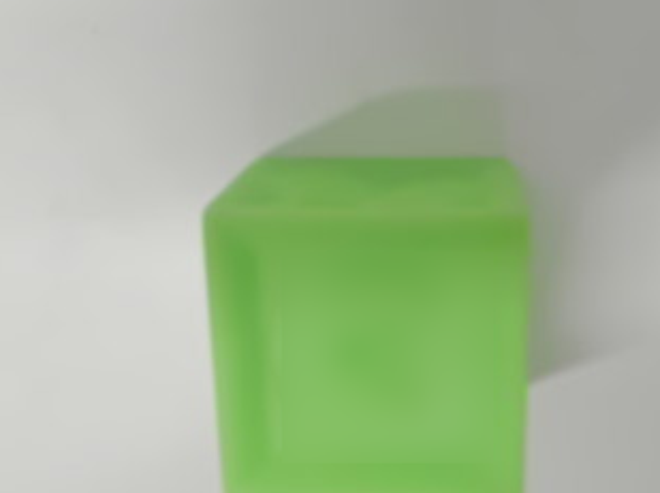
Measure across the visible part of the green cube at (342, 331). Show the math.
True size ≈ 5.5 cm
Edges: (212, 331), (526, 331)
Size in the image = 526 - 212 = 314 px
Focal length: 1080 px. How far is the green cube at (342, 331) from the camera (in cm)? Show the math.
Depth = focal length * true size / size in the image = 1080 * 5.5 / 314 = 18.9 cm
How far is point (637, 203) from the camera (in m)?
0.23
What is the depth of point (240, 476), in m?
0.20
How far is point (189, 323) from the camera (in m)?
0.24
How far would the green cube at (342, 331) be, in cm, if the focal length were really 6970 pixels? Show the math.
Depth = focal length * true size / size in the image = 6970 * 5.5 / 314 = 122.1 cm
